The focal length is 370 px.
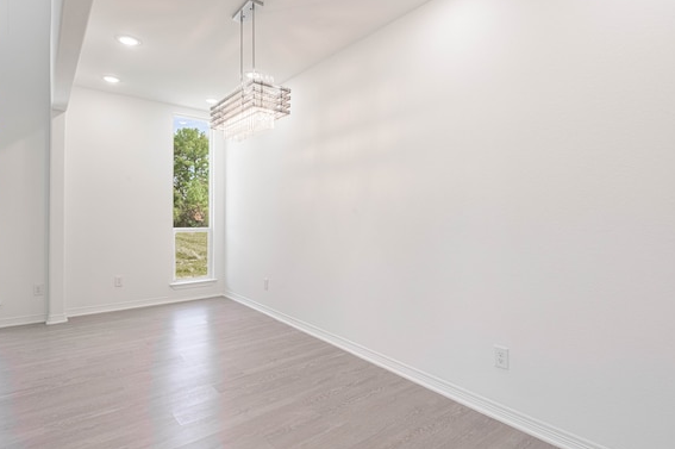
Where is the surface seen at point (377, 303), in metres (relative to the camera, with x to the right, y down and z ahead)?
(0.33, 0.65, 3.06)

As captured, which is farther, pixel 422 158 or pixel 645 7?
pixel 422 158

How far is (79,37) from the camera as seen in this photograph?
91.4 inches

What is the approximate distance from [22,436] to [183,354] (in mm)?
1242

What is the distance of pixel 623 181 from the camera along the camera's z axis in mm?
1780

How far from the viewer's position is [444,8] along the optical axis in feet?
8.29

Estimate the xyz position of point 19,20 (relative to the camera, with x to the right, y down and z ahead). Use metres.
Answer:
(-3.45, -2.21, 3.87)

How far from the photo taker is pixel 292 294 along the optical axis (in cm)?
404

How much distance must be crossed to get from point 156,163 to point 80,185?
3.02 feet

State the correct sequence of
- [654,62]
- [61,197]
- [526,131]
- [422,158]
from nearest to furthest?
[654,62]
[526,131]
[422,158]
[61,197]

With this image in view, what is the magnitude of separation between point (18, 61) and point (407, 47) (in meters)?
4.19

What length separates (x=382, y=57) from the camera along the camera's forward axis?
9.78 feet

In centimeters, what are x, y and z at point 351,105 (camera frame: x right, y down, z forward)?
(13, -108, 329)

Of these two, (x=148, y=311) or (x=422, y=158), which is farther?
(x=148, y=311)

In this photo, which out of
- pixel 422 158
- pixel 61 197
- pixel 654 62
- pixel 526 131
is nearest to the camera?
pixel 654 62

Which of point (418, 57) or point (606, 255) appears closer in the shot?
point (606, 255)

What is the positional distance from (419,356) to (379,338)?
417mm

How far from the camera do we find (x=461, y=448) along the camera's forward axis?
1953 mm

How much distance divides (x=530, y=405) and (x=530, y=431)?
14 cm

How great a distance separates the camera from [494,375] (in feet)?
7.47

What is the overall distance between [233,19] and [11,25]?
2.94 metres

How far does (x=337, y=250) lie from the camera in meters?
3.45

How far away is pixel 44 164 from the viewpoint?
13.4ft
